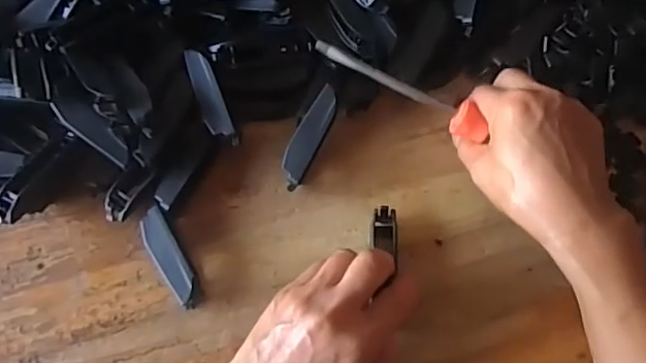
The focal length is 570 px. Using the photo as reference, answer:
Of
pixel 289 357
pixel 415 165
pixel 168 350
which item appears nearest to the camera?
pixel 289 357

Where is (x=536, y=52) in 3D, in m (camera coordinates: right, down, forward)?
(0.153, -0.093, 0.412)

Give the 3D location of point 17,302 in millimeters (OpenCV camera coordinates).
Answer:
(-202, 80, 378)

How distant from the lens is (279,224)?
391 millimetres

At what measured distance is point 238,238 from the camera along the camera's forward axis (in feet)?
1.27

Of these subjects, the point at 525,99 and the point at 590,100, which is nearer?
the point at 525,99

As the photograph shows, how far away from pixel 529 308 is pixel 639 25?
0.22 metres

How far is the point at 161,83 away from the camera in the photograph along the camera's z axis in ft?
1.29

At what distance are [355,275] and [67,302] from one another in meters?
0.20

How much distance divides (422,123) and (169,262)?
7.81 inches

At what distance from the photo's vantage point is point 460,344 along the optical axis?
0.36 meters

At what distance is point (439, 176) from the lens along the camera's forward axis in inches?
15.69

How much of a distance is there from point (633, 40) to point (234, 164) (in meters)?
0.30

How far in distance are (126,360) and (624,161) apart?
354 mm

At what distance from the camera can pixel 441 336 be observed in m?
0.36

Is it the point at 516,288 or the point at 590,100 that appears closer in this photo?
the point at 516,288

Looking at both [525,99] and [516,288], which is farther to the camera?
[516,288]

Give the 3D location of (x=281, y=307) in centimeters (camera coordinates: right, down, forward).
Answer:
(-2.2, 6.8, 30.9)

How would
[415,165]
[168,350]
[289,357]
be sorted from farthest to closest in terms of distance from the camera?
[415,165], [168,350], [289,357]

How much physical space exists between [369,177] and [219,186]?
10.5cm

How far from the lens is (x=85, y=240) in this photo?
0.39 metres

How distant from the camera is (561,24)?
41.6 centimetres

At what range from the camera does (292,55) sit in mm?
406
